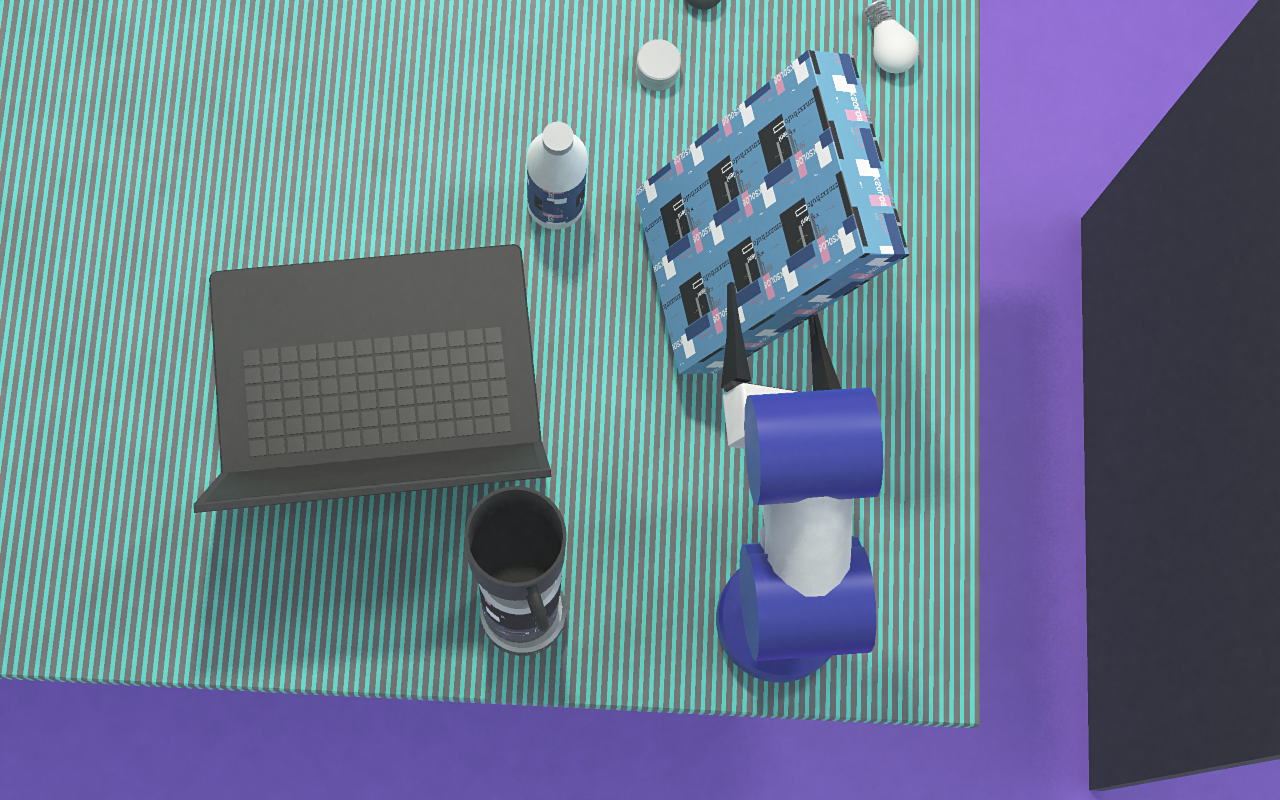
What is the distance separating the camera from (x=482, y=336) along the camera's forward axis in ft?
6.42

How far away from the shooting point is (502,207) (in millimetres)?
2007

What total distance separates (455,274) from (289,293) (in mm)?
171

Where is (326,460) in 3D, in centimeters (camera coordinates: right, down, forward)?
(-31.6, 6.1, 191.6)

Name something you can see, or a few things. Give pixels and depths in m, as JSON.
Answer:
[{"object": "bottle", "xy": [556, 177], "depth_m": 1.872}, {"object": "bulb", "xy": [891, 40], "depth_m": 2.029}]

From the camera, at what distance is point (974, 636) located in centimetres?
192.0

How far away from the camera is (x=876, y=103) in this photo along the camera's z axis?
2.06 meters

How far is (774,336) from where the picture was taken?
186.1cm

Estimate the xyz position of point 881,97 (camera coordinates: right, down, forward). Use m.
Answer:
(0.262, -0.328, 2.063)

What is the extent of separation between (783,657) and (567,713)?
0.96 meters

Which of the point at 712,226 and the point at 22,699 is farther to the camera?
the point at 22,699

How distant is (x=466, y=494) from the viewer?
75.89 inches

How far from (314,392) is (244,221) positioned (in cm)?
20.5

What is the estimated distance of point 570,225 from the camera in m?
2.00

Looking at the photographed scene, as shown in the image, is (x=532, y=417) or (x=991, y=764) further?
(x=991, y=764)

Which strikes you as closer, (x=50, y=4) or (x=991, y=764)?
(x=50, y=4)

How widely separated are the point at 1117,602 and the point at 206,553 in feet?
4.09

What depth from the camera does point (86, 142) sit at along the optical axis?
200.0 cm
